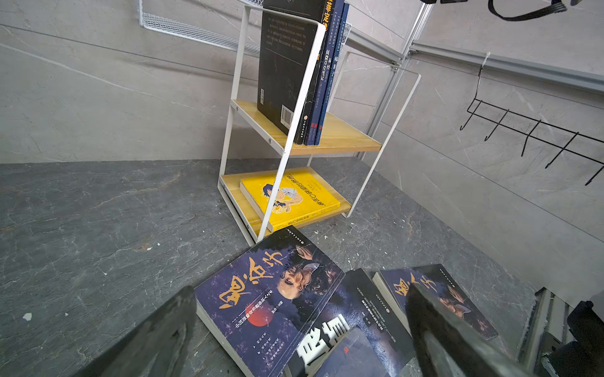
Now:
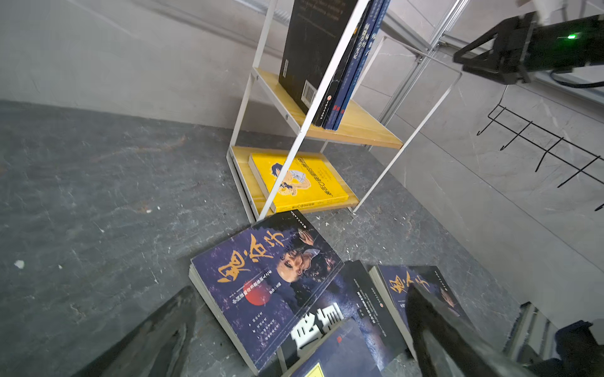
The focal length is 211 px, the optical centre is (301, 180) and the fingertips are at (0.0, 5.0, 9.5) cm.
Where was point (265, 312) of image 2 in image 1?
[269, 332]
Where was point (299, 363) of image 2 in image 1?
out of view
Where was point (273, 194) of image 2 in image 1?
[268, 214]
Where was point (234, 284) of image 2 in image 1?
[236, 308]
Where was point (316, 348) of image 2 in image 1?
[323, 361]
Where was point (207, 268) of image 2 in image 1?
[208, 296]
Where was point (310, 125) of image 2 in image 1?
[292, 145]
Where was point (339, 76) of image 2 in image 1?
[312, 97]
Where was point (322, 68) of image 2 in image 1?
[295, 93]
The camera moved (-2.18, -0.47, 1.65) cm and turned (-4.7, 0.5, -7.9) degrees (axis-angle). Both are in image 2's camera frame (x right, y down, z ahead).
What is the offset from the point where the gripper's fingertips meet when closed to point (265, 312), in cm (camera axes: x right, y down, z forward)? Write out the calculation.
Same point in image 1: (269, 332)
Lens distortion: small, but non-square pixels can throw off triangulation
Depth by eye ≈ 27.6 cm
Right of the camera ≈ -4.7 cm
Down from the camera ≈ 16.1 cm
Offset = (right, down, depth) − fingertips = (-4.7, 16.1, 27.6) − (0.0, 5.0, 9.5) = (-4.7, 11.1, 18.1) cm
Would closing now pinch that exact spot? no
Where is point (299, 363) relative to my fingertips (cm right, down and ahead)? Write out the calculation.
Same point in image 1: out of view, so can't triangulate
Depth by eye ≈ 24.8 cm
Right of the camera ≈ -0.3 cm
Down from the camera ≈ 20.2 cm
Offset = (right, down, depth) − fingertips = (-0.3, 20.2, 24.8) − (0.0, 5.0, 9.5) = (-0.3, 15.2, 15.3) cm
Would closing now pinch that exact spot? no
